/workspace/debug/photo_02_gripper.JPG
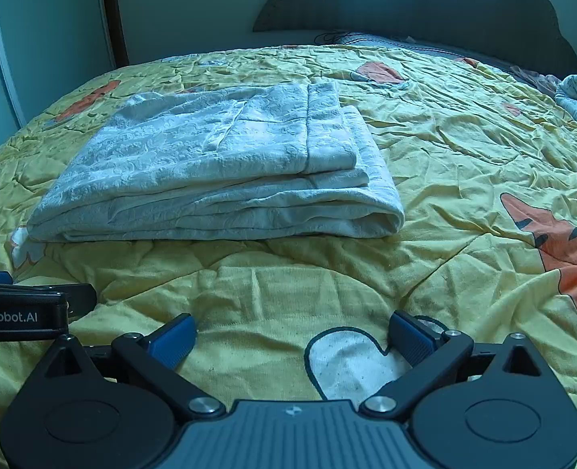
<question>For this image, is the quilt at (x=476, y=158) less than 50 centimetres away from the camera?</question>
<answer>Yes</answer>
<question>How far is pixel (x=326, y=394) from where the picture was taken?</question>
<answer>11.2 centimetres.</answer>
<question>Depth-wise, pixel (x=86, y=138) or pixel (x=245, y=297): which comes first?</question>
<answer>Pixel (x=245, y=297) is closer to the camera.</answer>
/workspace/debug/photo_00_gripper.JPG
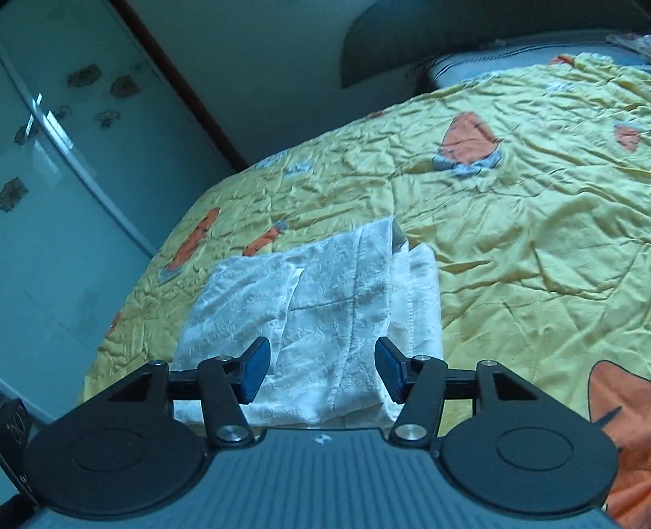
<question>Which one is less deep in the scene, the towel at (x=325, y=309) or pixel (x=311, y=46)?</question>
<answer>It's the towel at (x=325, y=309).</answer>
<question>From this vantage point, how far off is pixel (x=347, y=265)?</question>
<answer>It's 27.7 centimetres away.</answer>
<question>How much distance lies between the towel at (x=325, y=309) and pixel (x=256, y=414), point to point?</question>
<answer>That's roughly 10.6 centimetres.</answer>
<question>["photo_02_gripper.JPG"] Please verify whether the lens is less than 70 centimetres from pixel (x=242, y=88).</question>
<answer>Yes</answer>
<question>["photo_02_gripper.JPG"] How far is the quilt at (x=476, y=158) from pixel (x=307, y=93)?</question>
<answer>approx 19.0 centimetres</answer>
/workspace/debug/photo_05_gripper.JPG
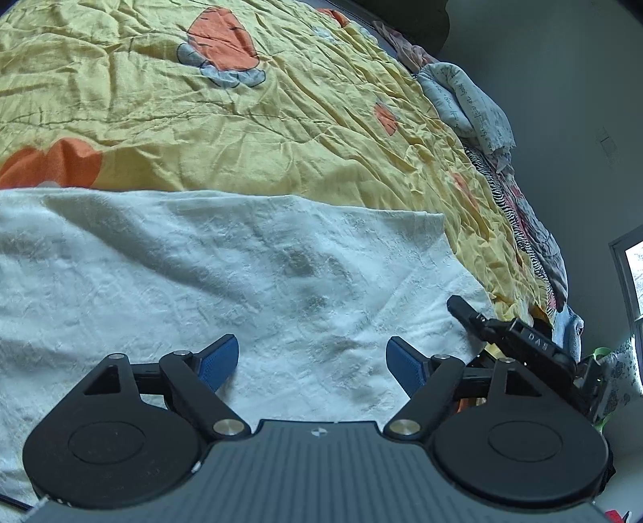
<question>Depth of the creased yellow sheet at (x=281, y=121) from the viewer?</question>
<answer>Maybe 24.8 centimetres.</answer>
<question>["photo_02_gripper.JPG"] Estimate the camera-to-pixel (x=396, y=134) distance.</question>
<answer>Roughly 28.1 centimetres.</answer>
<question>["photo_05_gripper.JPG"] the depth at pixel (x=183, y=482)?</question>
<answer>It's about 4.2 centimetres away.</answer>
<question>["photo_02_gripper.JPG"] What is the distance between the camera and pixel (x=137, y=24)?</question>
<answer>Looks like 113.7 centimetres.</answer>
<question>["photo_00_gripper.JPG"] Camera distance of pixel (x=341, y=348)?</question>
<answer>22.9 centimetres or so.</answer>
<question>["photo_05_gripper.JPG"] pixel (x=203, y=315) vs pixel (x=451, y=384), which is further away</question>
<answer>My answer is pixel (x=203, y=315).</answer>
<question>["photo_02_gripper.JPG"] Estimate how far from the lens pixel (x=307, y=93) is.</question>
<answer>Depth: 29.9 centimetres.</answer>
